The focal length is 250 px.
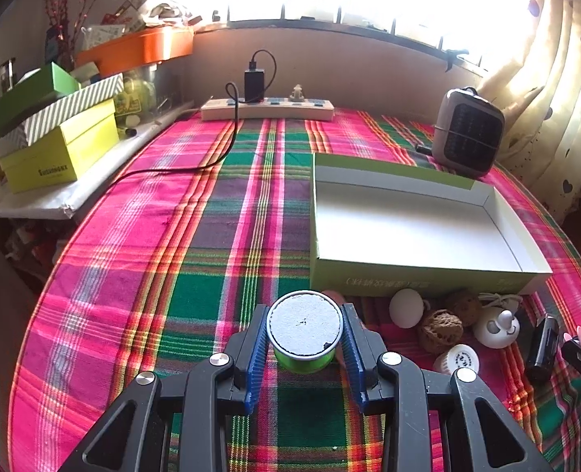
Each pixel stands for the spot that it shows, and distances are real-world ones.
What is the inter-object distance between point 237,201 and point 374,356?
19.8 centimetres

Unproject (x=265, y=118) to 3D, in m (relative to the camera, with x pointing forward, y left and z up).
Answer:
(0.436, 0.048, 0.220)

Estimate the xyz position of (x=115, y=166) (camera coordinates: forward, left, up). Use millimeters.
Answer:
(310, 270, 110)

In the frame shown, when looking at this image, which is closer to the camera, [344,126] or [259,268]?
[259,268]

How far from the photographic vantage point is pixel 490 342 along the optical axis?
0.397 feet

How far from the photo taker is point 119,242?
19.4 centimetres

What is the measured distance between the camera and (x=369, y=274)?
0.482 ft

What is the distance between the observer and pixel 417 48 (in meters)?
0.45

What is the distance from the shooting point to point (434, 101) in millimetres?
532

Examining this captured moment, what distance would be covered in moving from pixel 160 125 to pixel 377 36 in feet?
1.80

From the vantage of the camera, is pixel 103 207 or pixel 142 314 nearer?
pixel 142 314

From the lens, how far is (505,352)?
4.99 inches

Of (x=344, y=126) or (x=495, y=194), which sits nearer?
(x=495, y=194)

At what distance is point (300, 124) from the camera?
1.371 feet

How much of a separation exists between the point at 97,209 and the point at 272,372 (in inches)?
10.32

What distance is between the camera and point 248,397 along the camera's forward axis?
0.07 meters

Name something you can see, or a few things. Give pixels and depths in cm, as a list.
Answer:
- green box (422, 231): 22.1 cm

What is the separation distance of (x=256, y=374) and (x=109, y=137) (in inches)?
18.77
